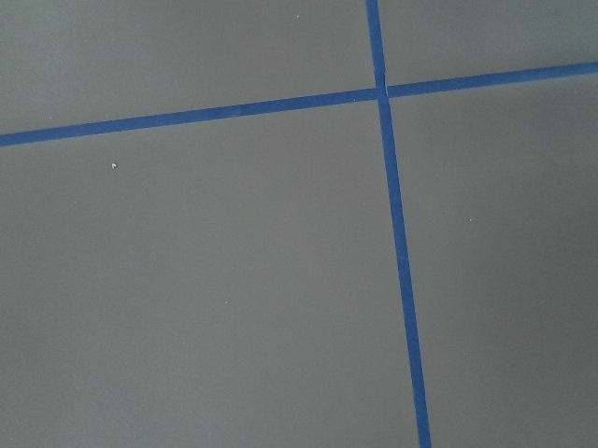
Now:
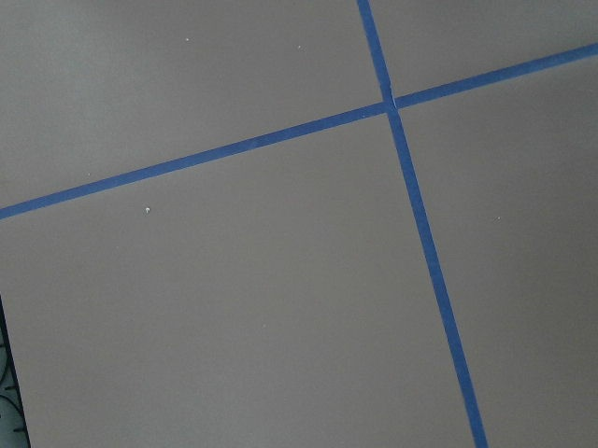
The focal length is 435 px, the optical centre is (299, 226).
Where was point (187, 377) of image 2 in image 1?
[138, 346]
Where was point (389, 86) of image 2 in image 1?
[383, 73]
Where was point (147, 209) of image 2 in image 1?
[113, 165]
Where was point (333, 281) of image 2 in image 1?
[302, 263]
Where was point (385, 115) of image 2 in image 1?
[376, 102]
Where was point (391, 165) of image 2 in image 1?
[374, 154]
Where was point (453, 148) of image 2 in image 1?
[437, 146]
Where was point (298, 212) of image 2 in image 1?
[275, 189]
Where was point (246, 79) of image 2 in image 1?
[237, 42]
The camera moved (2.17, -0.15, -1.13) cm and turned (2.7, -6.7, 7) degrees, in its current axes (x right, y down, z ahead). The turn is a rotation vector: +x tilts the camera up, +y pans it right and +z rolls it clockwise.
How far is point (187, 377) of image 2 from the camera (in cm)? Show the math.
In image 1: (138, 346)
Lens distortion: small
With the camera's turn undone = (138, 346) rotated by (-2.7, 6.7, -7) degrees = (208, 379)
Shift in x = 208 − 187 = 21 px
Pixels from centre = 208 − 299 = -91 px
Depth = (focal length × move right − pixels from centre × move ahead) ÷ shift = (435 × 2.17 − (-91) × (-1.13)) ÷ 21 = (943.95 − 102.83) ÷ 21 = 841.12 ÷ 21 = 40.1 cm
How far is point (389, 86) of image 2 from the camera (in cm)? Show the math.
In image 1: (383, 73)
Lens distortion: small
With the camera's turn undone = (383, 73) rotated by (-2.7, 6.7, -7) degrees = (417, 80)
Shift in x = 417 − 389 = 28 px
Pixels from centre = 417 − 299 = 118 px
Depth = (focal length × move right − pixels from centre × move ahead) ÷ shift = (435 × 2.17 − 118 × (-1.13)) ÷ 28 = (943.95 − (-133.34)) ÷ 28 = 1077.29 ÷ 28 = 38.5 cm
